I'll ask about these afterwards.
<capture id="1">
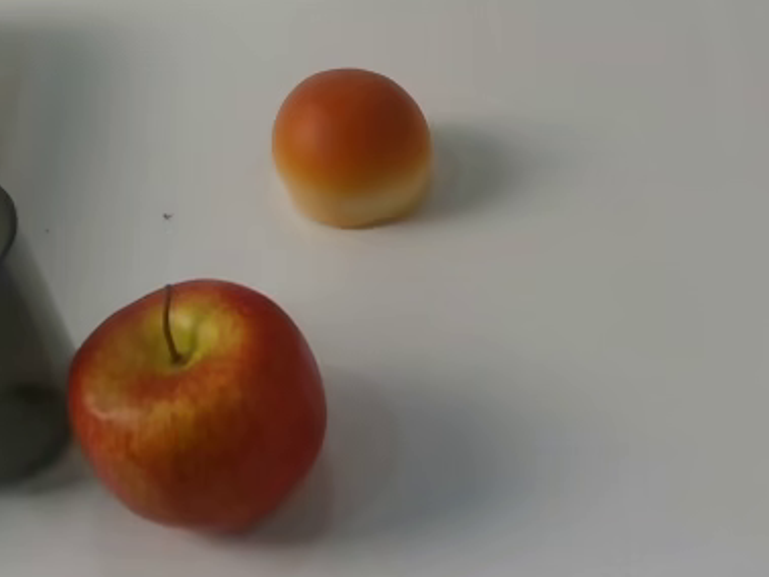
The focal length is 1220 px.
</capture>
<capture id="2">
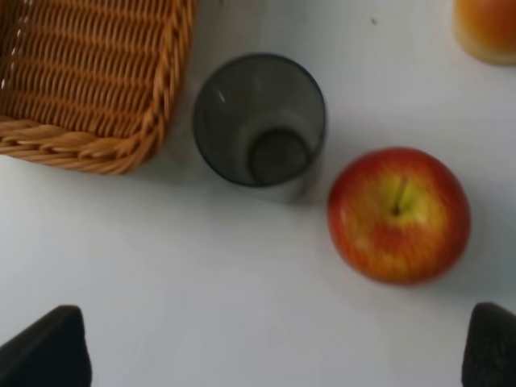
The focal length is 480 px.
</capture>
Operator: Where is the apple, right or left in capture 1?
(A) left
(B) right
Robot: A
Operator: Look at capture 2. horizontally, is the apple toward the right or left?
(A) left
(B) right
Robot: B
